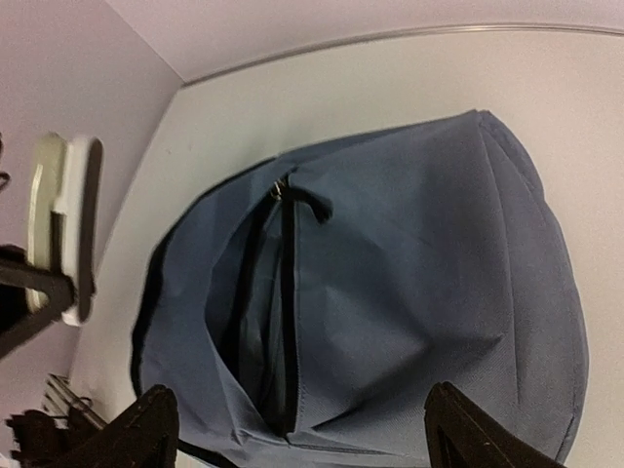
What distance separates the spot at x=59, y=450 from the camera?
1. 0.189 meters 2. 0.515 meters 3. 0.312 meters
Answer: 3.
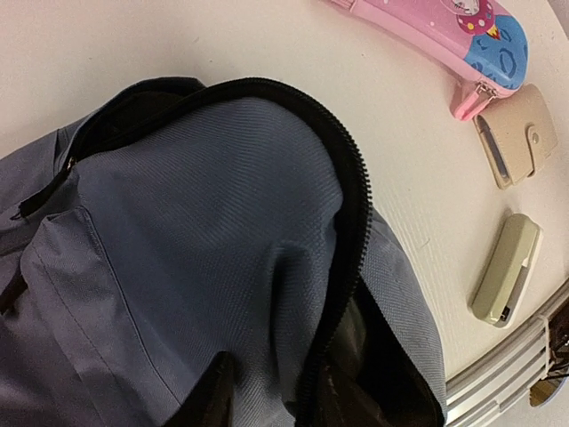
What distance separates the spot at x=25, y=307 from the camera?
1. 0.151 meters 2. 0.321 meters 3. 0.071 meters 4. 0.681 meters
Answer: 1.
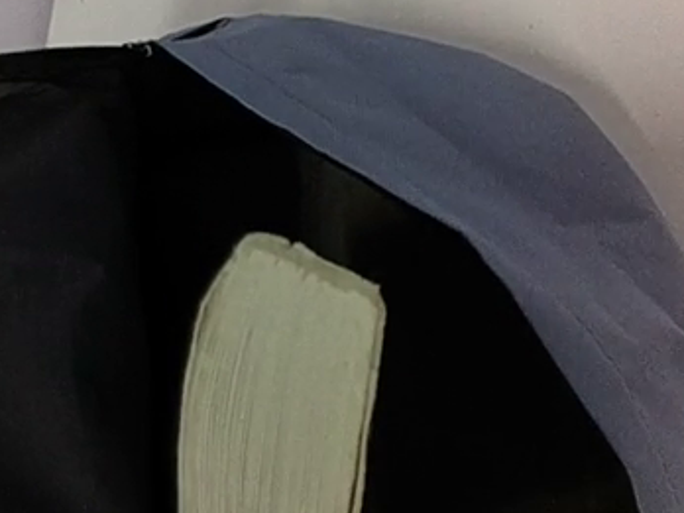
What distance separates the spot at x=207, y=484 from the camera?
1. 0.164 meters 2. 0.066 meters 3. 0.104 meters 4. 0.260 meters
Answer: 2.
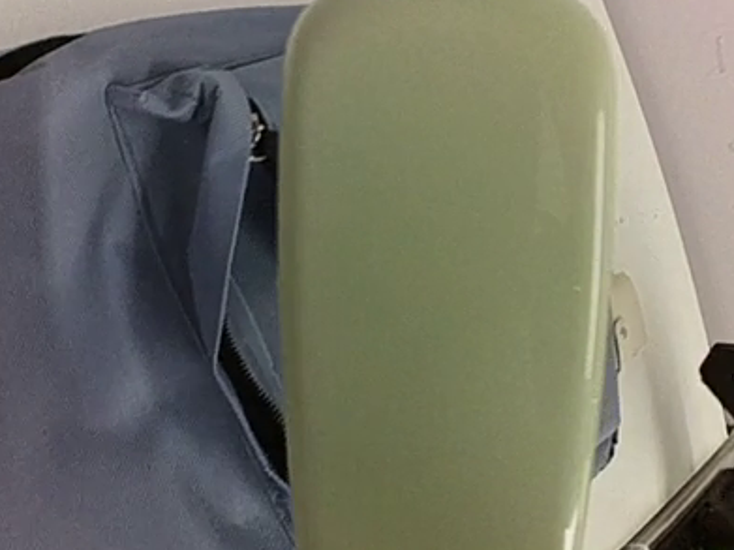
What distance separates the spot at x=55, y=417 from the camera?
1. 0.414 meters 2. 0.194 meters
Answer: 2.
